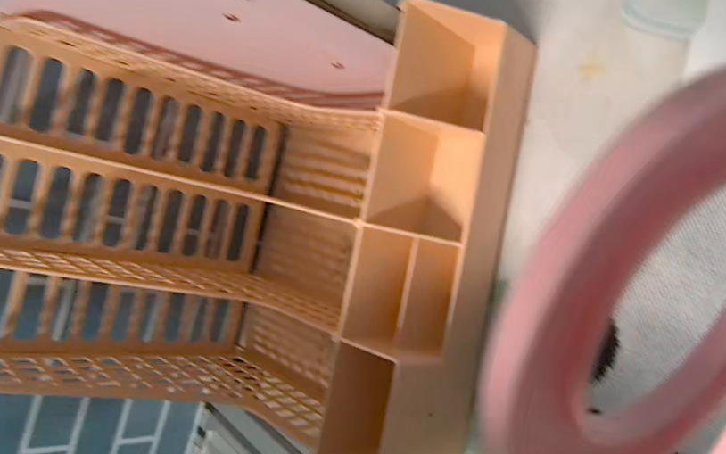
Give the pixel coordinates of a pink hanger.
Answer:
[594, 295]

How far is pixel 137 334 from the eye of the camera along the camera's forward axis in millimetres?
632

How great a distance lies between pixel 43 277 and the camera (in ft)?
1.872

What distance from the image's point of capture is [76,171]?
567mm

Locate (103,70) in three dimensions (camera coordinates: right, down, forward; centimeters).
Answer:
(-21.2, -12.6, 56.5)

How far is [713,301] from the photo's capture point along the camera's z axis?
31.8 cm

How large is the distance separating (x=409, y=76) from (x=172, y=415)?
1.518ft

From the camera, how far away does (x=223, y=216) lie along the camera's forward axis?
2.153 feet

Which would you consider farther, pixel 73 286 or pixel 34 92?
pixel 73 286

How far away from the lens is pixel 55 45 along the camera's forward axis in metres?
0.537

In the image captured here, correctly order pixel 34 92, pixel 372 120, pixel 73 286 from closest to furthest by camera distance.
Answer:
pixel 372 120, pixel 34 92, pixel 73 286

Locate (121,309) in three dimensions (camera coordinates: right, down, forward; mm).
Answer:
(-212, 69, 617)

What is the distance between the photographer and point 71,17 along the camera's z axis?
48.2 centimetres

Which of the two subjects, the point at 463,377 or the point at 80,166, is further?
the point at 80,166

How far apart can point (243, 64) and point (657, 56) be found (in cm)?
32.1

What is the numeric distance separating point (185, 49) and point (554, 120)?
29.3 cm

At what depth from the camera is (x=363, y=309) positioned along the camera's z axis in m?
0.452

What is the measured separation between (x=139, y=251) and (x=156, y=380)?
110 mm
